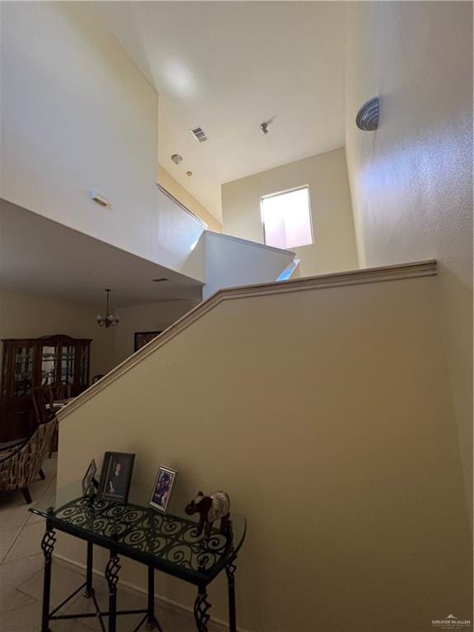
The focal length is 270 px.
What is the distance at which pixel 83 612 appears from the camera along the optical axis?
156 centimetres

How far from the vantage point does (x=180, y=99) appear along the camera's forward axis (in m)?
4.43

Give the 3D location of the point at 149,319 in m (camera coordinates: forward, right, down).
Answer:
(6.46, -2.07, 0.09)

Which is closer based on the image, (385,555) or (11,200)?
(385,555)

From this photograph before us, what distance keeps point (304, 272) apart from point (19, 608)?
5.34 metres

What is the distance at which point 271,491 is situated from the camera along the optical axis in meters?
1.38

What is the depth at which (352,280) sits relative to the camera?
51.9 inches

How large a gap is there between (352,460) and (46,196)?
3154 mm

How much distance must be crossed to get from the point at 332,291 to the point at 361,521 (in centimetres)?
105

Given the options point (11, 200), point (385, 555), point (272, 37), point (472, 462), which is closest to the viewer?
point (472, 462)

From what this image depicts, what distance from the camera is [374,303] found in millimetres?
1274

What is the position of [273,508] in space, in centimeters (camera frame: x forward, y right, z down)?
(137, 18, 97)

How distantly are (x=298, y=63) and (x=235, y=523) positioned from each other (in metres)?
5.39

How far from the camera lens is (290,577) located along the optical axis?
1320mm

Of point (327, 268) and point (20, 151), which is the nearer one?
point (20, 151)

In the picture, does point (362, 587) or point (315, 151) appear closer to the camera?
point (362, 587)

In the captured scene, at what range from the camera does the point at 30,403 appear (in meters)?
4.86

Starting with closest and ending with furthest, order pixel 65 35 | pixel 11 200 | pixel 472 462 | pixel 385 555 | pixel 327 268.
pixel 472 462
pixel 385 555
pixel 11 200
pixel 65 35
pixel 327 268

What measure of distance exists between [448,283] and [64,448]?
253 centimetres

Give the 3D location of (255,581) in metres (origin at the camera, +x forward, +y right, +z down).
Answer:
(1.38, 0.09, 1.34)

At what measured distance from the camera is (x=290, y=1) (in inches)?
127

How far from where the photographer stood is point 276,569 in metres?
1.35

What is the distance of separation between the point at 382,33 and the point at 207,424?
2.64 m
